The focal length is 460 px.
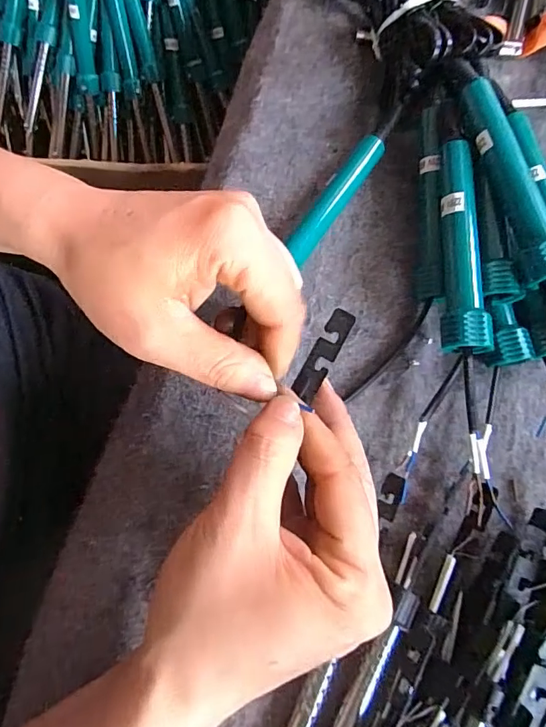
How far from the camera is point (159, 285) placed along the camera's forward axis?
0.581 ft

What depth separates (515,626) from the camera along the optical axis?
22.4cm

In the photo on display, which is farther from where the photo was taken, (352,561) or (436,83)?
(436,83)

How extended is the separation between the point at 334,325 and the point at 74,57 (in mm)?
471

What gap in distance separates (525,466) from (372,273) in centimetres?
13.8

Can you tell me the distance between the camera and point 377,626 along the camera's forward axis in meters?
0.175

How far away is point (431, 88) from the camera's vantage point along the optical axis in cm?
26.8

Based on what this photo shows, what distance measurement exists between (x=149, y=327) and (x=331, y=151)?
19.6 cm

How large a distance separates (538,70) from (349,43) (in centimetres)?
12.9

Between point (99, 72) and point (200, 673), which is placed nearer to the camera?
point (200, 673)

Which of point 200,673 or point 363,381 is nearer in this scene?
point 200,673

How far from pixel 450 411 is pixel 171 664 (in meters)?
0.189

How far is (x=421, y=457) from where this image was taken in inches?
10.57

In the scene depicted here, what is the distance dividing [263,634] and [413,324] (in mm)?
188

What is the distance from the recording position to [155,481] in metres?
0.264

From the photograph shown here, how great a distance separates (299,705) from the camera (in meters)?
0.238

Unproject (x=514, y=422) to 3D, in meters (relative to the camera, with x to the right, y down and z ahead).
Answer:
(0.138, 0.032, 0.275)

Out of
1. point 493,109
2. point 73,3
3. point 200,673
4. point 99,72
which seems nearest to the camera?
point 200,673

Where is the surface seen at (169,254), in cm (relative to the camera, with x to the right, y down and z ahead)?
(-4.0, -4.3, 17.4)

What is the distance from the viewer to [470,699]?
0.222 metres

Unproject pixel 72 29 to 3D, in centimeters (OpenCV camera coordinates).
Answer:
(-20.8, -34.8, 44.0)

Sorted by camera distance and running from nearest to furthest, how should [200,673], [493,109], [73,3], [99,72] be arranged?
[200,673]
[493,109]
[73,3]
[99,72]

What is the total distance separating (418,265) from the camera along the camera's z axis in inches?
11.30
